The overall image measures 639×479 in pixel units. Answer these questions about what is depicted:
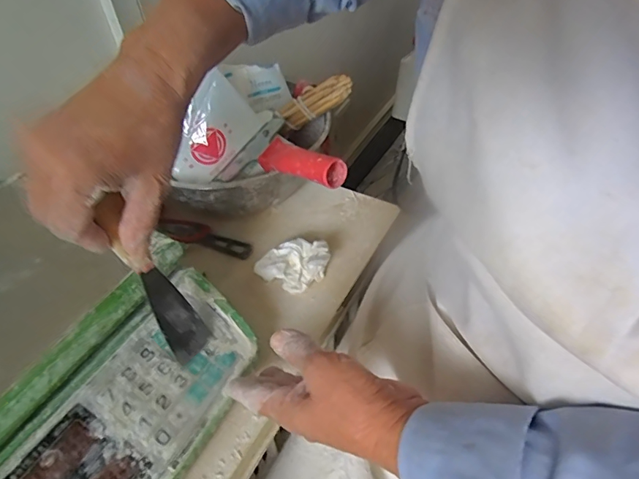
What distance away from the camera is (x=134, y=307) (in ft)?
1.156

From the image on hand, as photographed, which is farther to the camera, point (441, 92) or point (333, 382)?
point (333, 382)

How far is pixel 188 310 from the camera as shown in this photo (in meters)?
0.359

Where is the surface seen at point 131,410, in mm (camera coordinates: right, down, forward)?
(-140, 128, 337)

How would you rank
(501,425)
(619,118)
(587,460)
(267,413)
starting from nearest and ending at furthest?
(619,118) < (587,460) < (501,425) < (267,413)

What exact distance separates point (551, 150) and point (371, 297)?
0.880 ft

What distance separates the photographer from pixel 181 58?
0.867ft

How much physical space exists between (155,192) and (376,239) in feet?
0.972

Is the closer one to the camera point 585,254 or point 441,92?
point 585,254

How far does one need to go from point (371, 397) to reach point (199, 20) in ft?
0.822

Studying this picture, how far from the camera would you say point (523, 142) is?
7.00 inches

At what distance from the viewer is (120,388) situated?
1.115 feet

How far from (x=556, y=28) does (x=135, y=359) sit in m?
0.345

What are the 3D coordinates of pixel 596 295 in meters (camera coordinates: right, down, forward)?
(0.103, 0.021, 0.165)

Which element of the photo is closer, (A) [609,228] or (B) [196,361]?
(A) [609,228]

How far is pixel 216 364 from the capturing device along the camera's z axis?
0.375 m

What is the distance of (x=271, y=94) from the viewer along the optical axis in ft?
1.847

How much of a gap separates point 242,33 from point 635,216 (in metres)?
0.263

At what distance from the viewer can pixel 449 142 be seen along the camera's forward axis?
0.209 meters

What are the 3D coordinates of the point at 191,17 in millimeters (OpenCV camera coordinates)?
(-78, -136, 272)

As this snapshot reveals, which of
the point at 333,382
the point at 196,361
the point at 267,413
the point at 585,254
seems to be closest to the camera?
the point at 585,254

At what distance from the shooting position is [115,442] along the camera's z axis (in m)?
0.325

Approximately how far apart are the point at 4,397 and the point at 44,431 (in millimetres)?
36
